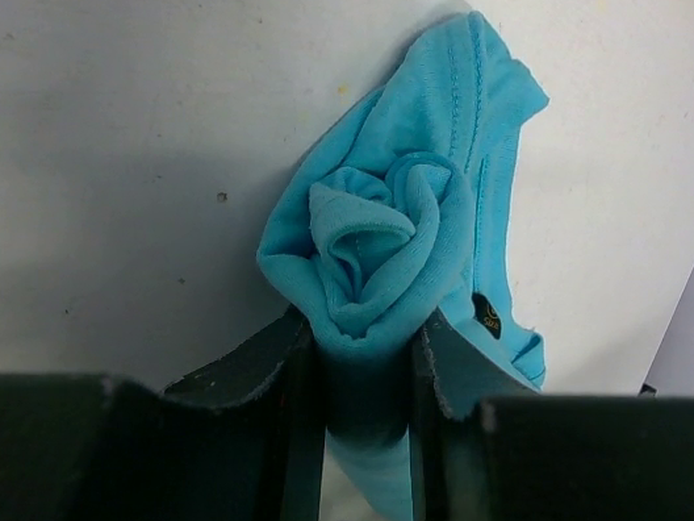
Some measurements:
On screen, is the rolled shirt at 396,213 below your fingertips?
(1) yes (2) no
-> (2)
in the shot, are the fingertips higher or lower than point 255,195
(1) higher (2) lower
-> (2)
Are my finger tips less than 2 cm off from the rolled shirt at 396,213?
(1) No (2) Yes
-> (1)
